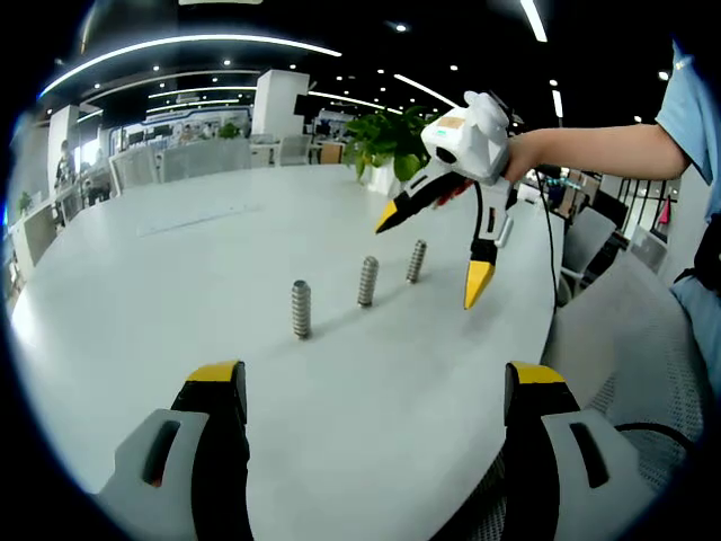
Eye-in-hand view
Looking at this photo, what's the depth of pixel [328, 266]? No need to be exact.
32 centimeters.

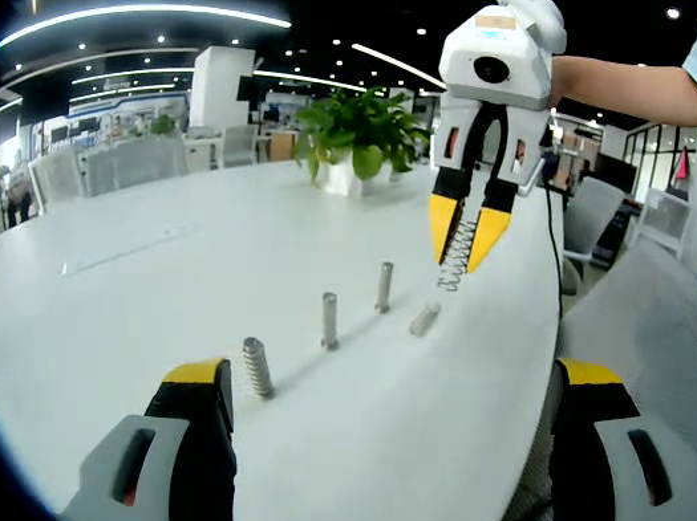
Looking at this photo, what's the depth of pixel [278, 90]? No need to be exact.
517 centimeters.

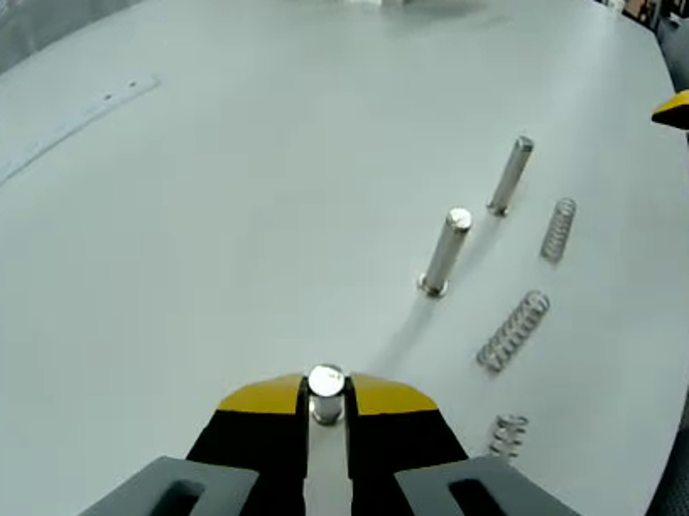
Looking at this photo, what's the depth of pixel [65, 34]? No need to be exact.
56 centimeters.

